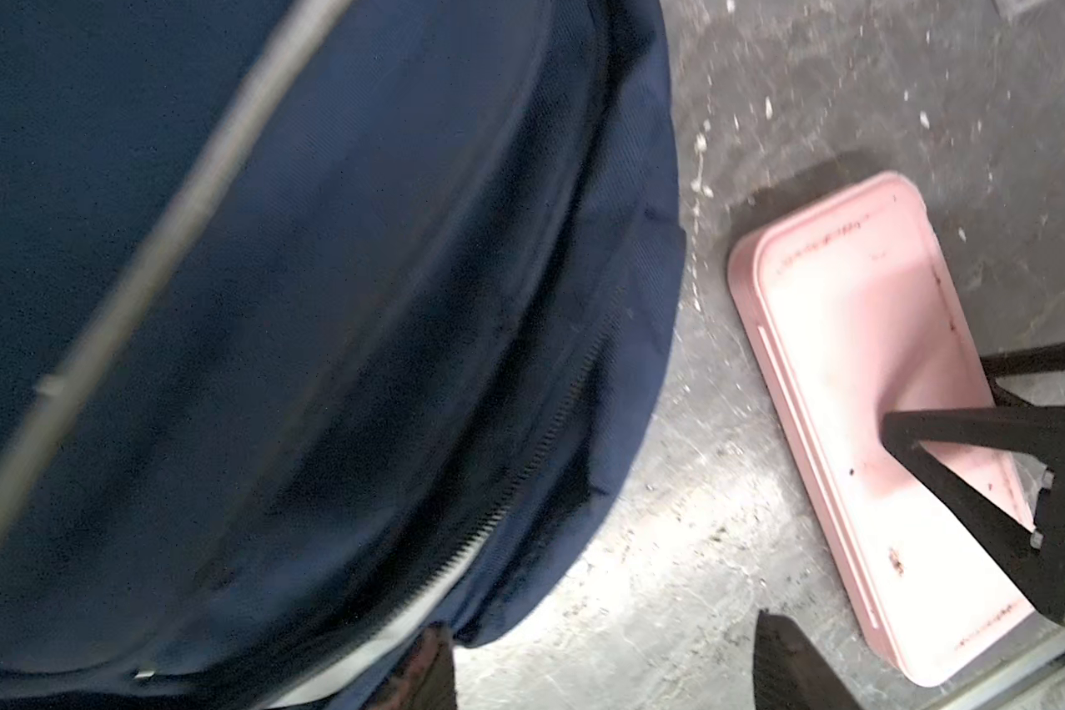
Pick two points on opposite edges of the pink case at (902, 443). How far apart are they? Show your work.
True size ≈ 20.8 cm
Edges: (811, 205), (982, 651)
Size in pixels = √((982 - 811)² + (651 - 205)²) = 478 px
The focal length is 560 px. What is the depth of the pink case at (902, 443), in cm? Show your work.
Distance = focal length · true size / size in pixels = 560 · 20.8 / 478 = 24.4 cm
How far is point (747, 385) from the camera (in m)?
0.255
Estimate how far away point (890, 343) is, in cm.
23.9
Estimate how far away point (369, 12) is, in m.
0.142
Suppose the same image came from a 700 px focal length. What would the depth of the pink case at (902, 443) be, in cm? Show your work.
Distance = focal length · true size / size in pixels = 700 · 20.8 / 478 = 30.5 cm
